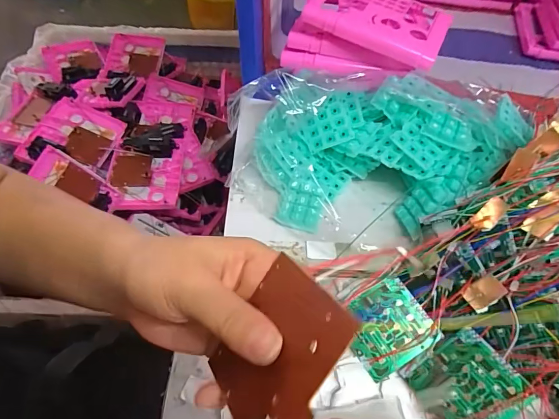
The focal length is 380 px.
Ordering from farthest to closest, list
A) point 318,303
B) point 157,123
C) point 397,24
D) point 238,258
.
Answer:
point 157,123, point 397,24, point 238,258, point 318,303

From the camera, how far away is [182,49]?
3.611 ft

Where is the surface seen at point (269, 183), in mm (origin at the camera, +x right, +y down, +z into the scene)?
(-11, -29, 420)

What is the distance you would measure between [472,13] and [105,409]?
78.2cm

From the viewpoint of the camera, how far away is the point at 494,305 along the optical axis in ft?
1.050

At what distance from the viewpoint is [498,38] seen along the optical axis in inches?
22.98

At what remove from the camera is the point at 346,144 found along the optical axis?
0.408 m

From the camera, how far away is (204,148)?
807 mm

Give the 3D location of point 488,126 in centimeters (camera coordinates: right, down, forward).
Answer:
(21.2, -8.4, 38.1)

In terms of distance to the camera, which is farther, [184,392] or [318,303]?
[184,392]

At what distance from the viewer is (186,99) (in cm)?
92.2

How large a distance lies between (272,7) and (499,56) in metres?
0.343

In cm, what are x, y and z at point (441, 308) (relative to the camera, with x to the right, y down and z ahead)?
(14.4, 8.7, 33.3)

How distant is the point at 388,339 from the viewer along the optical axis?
0.338m

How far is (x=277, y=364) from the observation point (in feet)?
0.549

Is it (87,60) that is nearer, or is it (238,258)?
(238,258)

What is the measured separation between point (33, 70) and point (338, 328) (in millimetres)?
1111

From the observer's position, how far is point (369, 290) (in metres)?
0.353

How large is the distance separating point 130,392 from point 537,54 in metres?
0.686

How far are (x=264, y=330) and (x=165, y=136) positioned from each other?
64.0cm

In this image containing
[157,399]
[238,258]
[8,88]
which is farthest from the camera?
[8,88]

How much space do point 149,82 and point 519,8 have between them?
76.0cm

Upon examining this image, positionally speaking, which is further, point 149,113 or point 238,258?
point 149,113
